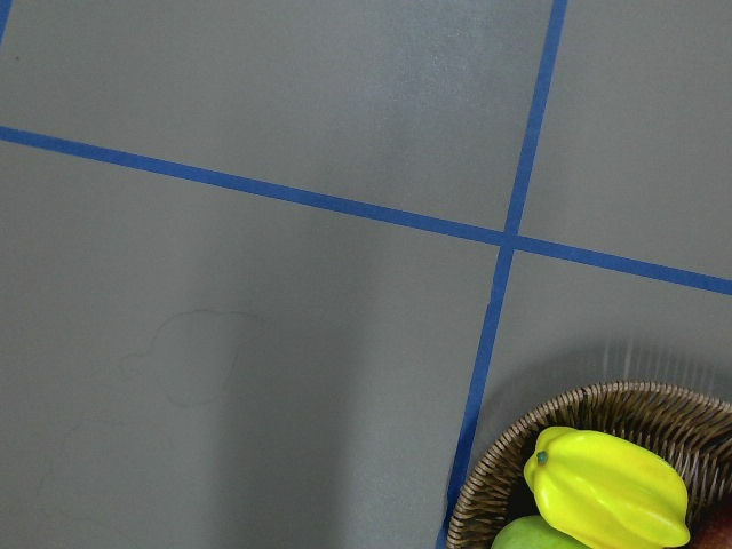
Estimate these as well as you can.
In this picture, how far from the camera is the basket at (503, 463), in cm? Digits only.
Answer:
33.0
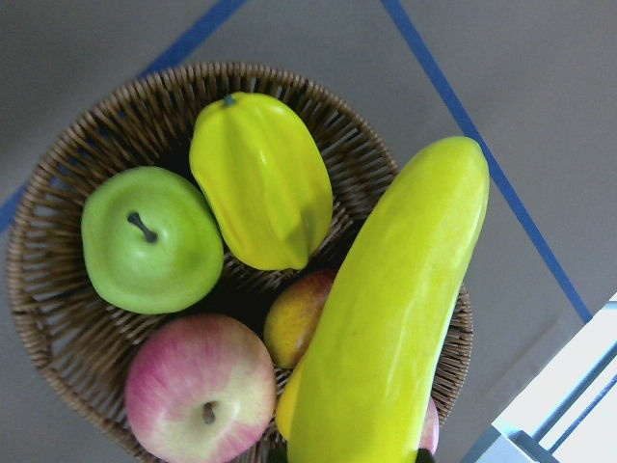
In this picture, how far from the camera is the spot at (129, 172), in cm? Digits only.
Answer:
22.6
